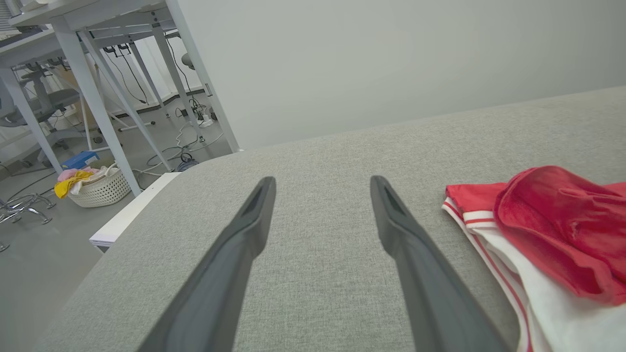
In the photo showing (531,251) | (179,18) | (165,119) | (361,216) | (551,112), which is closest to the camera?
(531,251)

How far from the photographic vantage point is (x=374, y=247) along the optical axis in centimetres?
22.2

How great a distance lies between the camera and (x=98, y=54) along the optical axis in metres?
1.034

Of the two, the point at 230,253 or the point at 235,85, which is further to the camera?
the point at 235,85

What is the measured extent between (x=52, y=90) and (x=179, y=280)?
9.910 ft

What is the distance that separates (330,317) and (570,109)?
46.2 cm

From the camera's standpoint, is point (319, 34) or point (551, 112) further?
point (319, 34)

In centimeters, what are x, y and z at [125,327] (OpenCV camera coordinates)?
(-17.7, 15.2, 21.4)

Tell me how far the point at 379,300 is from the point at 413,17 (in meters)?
0.592

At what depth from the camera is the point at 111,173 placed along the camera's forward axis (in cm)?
112.7

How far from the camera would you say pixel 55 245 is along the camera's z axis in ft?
3.341

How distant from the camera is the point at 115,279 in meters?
0.271

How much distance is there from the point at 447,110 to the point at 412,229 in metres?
0.693

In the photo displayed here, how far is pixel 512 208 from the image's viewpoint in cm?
18.8

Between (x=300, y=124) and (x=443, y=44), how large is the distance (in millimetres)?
413

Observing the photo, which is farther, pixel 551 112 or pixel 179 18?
pixel 179 18

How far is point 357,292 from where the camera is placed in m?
0.194

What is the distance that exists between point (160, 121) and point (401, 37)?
97.09 inches

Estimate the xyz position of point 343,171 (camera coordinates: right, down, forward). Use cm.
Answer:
(4.1, 0.5, 33.0)

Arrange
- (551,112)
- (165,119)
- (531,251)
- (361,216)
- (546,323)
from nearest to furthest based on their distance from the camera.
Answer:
1. (546,323)
2. (531,251)
3. (361,216)
4. (551,112)
5. (165,119)

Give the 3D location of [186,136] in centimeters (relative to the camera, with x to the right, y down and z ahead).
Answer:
(-97.1, -23.9, 180.6)

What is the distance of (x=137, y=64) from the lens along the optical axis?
2.178 metres

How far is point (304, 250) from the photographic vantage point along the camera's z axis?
0.237 meters
